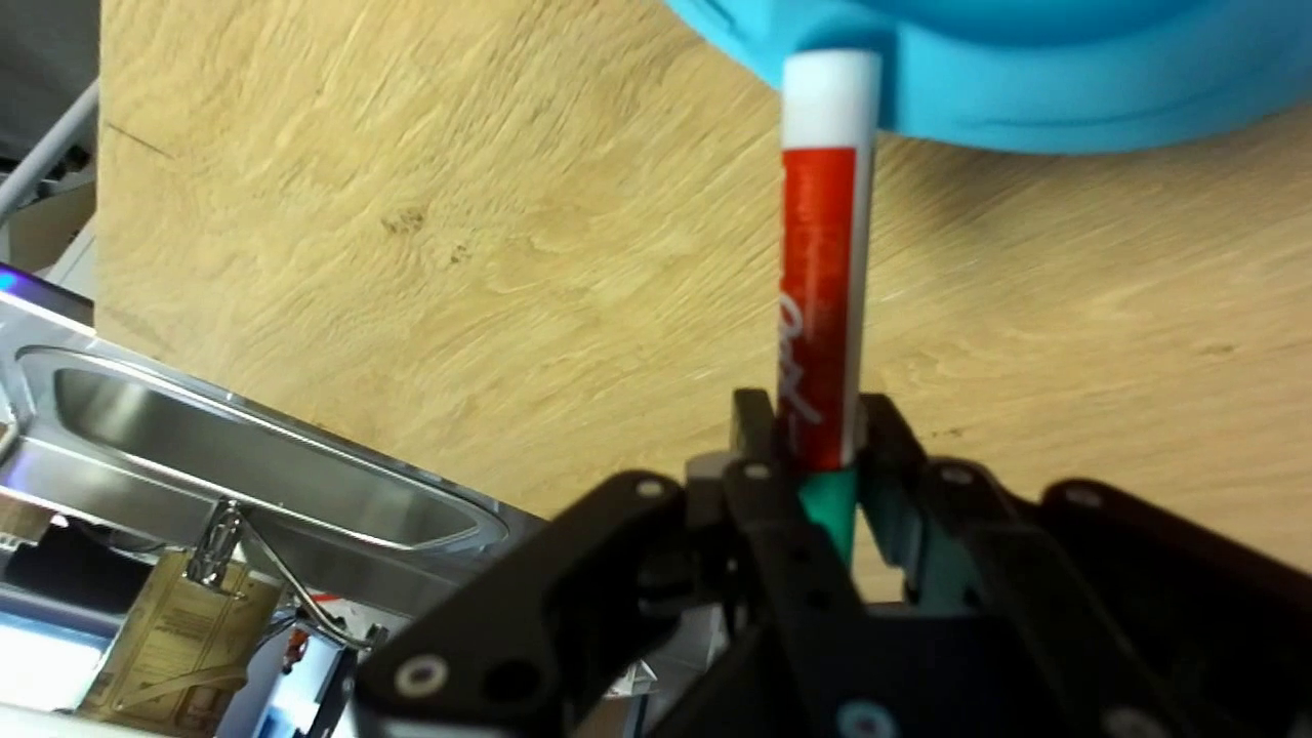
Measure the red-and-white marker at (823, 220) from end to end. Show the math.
Physical size ≈ 7.9 cm
Endpoints: (810, 469), (832, 50)
Apparent size = √((832 - 810)² + (469 - 50)²) = 420 px
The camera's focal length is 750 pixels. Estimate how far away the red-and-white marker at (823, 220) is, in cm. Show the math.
Depth = focal length × physical size / apparent size = 750 × 7.9 / 420 = 14.1 cm
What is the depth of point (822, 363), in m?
0.145
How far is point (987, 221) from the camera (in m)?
0.252
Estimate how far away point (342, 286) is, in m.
0.375
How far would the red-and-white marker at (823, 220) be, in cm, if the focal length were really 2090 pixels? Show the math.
Depth = focal length × physical size / apparent size = 2090 × 7.9 / 420 = 39.3 cm
